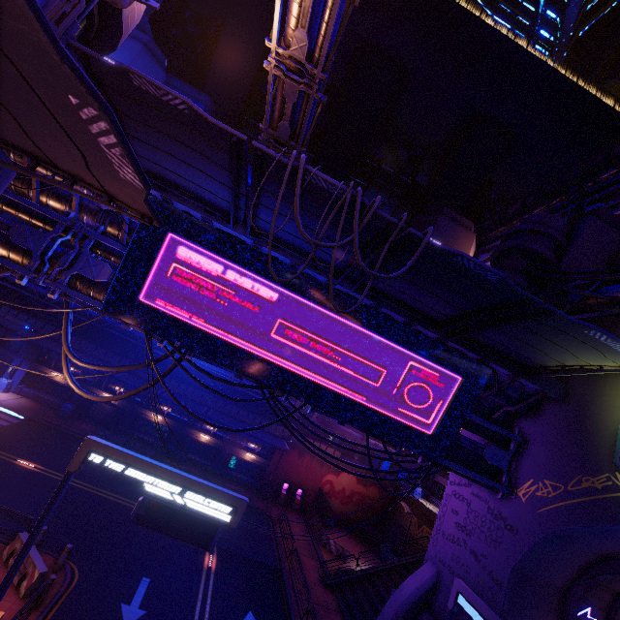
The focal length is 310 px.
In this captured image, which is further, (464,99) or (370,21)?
(464,99)

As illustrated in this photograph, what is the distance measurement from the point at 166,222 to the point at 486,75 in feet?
226

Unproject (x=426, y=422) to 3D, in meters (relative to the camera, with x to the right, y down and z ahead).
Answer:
(4.61, 4.46, 12.24)

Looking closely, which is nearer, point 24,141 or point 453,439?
point 24,141

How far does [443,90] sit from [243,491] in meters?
72.2

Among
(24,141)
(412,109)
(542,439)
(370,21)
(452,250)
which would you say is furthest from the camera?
(412,109)

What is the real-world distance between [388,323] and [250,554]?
19.8 metres

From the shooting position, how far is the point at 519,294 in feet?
26.8

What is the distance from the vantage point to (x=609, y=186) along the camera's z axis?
34781 mm

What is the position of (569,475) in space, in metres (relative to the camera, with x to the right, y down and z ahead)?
(9.62, 6.13, 11.51)

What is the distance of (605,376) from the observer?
11883 mm

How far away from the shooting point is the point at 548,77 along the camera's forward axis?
186ft

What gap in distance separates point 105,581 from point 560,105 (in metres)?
85.3

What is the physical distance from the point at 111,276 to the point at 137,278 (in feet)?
4.11

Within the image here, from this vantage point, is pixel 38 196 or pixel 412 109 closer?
pixel 38 196

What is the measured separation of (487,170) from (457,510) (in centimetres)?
6751

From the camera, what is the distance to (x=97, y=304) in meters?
10.8

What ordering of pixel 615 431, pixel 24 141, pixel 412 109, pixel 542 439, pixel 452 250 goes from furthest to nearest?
pixel 412 109 > pixel 542 439 > pixel 615 431 > pixel 452 250 > pixel 24 141

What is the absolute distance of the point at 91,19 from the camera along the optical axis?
26.7 ft

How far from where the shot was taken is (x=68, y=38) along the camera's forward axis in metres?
6.64

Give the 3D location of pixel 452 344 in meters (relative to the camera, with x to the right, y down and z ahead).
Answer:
(5.67, 1.36, 12.30)

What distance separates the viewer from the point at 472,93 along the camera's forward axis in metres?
56.7

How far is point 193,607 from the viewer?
48.5ft
